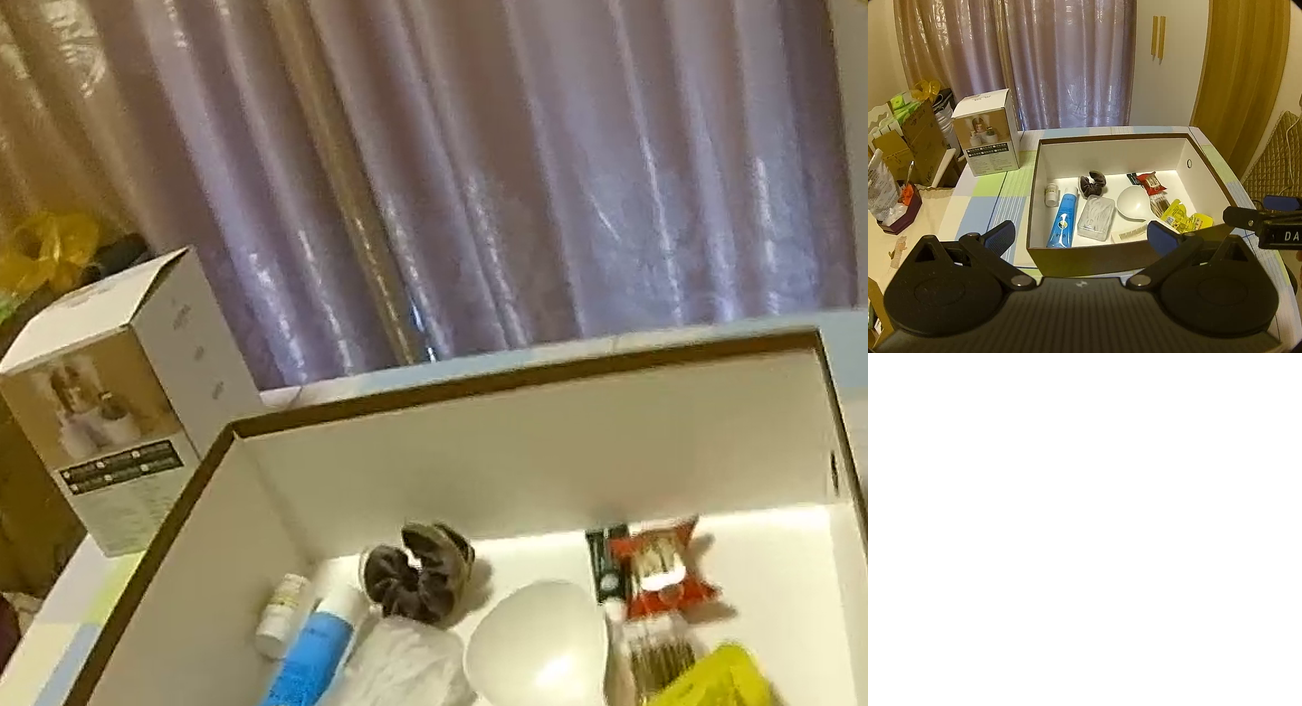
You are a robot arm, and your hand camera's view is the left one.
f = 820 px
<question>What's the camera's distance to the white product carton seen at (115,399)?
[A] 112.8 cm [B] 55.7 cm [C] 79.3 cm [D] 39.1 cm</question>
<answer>[B] 55.7 cm</answer>
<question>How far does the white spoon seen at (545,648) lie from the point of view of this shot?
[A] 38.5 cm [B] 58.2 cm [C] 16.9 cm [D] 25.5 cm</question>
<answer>[A] 38.5 cm</answer>
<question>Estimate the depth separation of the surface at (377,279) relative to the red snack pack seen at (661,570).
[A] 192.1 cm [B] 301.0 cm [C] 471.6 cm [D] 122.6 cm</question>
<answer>[D] 122.6 cm</answer>
